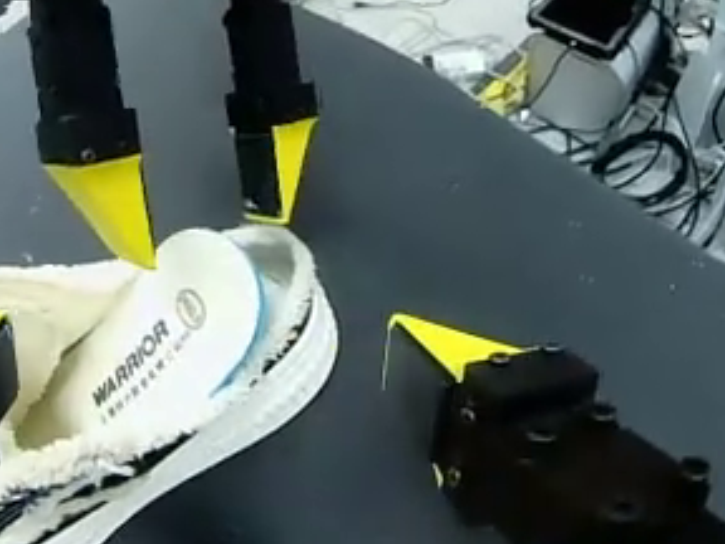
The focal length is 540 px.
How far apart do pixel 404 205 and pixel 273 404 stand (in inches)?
4.63

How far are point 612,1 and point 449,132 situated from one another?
0.916 metres

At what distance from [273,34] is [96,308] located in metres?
0.124

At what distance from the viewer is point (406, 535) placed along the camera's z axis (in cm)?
19.4

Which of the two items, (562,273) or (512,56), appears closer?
(562,273)

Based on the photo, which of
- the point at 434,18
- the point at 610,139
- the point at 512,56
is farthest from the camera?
the point at 434,18

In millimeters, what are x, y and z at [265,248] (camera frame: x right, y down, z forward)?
(-39, -10, 210)

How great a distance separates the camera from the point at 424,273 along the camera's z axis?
0.249 metres

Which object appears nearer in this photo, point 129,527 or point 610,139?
point 129,527

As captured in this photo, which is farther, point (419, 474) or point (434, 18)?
point (434, 18)

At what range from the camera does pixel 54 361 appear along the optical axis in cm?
19.3

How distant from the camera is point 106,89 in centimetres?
13.0

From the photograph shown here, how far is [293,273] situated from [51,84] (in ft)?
0.372

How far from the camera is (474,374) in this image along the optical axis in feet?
0.290

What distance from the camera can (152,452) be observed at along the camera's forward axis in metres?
0.150

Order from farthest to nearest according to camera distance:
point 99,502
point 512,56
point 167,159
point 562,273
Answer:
point 512,56 → point 167,159 → point 562,273 → point 99,502

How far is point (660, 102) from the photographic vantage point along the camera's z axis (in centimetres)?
100.4

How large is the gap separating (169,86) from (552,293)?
0.936ft

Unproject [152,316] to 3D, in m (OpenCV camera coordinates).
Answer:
(-0.073, 0.018, 0.181)

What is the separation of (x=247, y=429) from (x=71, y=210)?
19.1 centimetres

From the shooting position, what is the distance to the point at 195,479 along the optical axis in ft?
0.696

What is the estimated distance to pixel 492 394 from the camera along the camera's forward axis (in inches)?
3.22

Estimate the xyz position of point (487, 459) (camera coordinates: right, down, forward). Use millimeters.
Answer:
(21, 30, 80)
